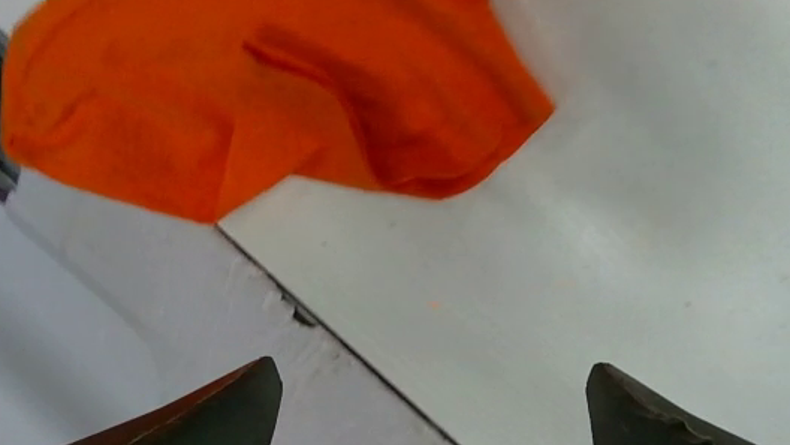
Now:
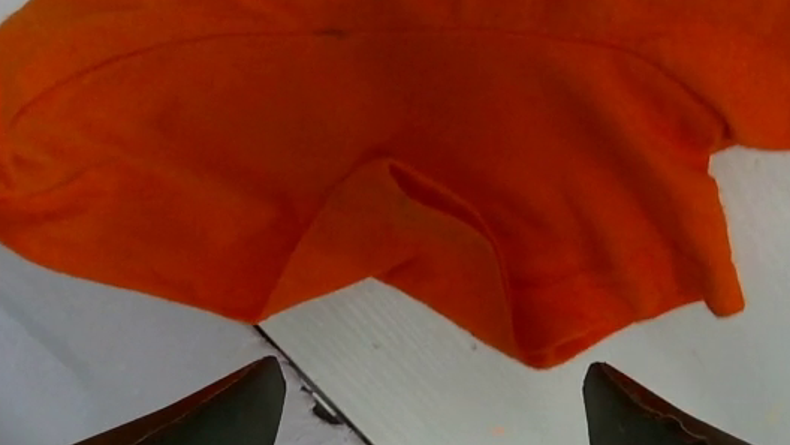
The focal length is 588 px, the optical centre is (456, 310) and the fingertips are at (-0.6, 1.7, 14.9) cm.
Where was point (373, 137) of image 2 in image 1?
[244, 37]
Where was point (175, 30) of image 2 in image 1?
out of view
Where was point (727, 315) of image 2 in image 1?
[550, 129]
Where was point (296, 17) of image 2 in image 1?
out of view
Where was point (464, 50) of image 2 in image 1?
out of view
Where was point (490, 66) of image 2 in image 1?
out of view
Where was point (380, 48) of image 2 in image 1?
out of view
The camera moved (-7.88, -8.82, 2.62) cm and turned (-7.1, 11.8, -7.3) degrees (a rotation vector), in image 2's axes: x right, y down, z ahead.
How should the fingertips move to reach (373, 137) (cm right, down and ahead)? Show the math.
Same point in image 1: (244, 37)
Lens distortion: small
Corrected for the turn = (244, 37) rotated by (7.1, -11.8, 7.3) degrees = (121, -131)
Parallax in y = -131 - 137 = -268 px
Pixels from centre = -131 - 310 = -441 px
Depth = (focal length * move down - pixels from centre * move ahead) / parallax = (588 * (-8.82) - (-441) * 2.62) / (-268) = (-5186.16 - (-1155.42)) / (-268) = -4030.74 / (-268) = 15.0 cm
Right of the camera = (x - centre x) * depth / focal length = (373 - 456) * 15.0 / 588 = -2.1 cm
Down from the camera = (y - centre y) * depth / focal length = (137 - 310) * 15.0 / 588 = -4.4 cm
Offset = (right, down, depth) - fingertips = (-2.1, -4.4, 15.0) - (-0.6, 1.7, 14.9) = (-1.5, -6.1, 0.1) cm
If I closed now, would that point be between the fingertips? no
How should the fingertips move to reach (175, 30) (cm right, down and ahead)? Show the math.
Same point in image 1: out of view, so can't triangulate
Depth by eye: about 13.1 cm
Right of the camera = (x - centre x) * depth / focal length = (175 - 456) * 13.1 / 588 = -6.3 cm
Down from the camera = (y - centre y) * depth / focal length = (30 - 310) * 13.1 / 588 = -6.2 cm
Offset = (right, down, depth) - fingertips = (-6.3, -6.2, 13.1) - (-0.6, 1.7, 14.9) = (-5.7, -7.9, -1.8) cm
If I closed now, would that point be between the fingertips? no
